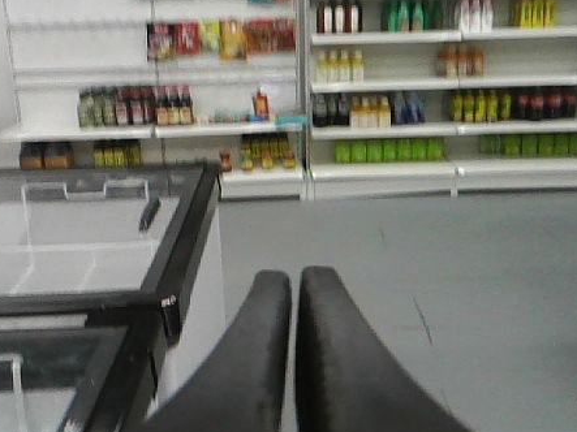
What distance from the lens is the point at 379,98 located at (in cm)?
401.7

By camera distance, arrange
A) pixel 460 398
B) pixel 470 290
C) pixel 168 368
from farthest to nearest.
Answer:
pixel 470 290
pixel 460 398
pixel 168 368

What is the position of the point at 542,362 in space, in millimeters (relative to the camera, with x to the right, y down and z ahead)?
(887, 508, 2314)

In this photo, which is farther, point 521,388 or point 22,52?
point 22,52

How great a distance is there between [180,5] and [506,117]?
219.3 centimetres

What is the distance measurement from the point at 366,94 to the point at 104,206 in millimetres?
2824

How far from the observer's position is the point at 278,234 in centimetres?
352.7

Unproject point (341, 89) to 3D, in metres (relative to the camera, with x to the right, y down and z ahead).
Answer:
(0.325, -0.770, 3.850)

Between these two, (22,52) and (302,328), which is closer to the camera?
(302,328)

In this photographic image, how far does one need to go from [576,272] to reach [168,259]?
2355mm

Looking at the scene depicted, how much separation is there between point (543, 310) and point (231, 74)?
7.873 feet

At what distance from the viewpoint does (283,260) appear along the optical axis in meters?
3.202

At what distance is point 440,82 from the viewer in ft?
12.671

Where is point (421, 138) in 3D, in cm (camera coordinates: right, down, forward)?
(85.1, -49.5, 408.5)

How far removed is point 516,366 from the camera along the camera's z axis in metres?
2.303

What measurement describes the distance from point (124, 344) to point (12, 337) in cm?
18.5

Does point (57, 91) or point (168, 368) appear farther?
point (57, 91)

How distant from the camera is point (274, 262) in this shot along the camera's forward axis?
125.53 inches

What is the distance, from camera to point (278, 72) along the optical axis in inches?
162.33

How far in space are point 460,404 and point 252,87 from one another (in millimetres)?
2616

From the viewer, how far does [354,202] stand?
3.977m

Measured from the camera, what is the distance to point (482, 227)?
139.09 inches

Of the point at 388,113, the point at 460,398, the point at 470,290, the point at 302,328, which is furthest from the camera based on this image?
the point at 388,113
